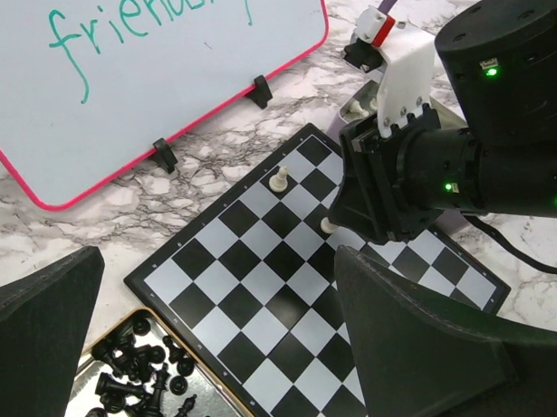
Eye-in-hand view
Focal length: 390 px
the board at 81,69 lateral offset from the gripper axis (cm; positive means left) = +13
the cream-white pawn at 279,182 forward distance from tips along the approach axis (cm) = 21
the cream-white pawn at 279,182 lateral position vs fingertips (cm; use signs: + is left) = -5
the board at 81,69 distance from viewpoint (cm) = 36
